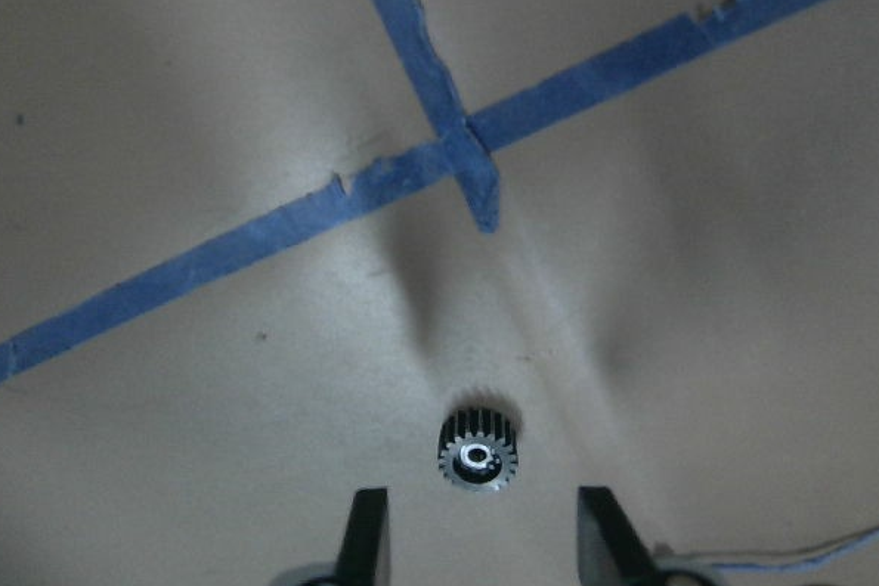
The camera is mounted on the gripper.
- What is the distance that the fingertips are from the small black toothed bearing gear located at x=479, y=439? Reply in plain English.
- 27 millimeters, roughly.
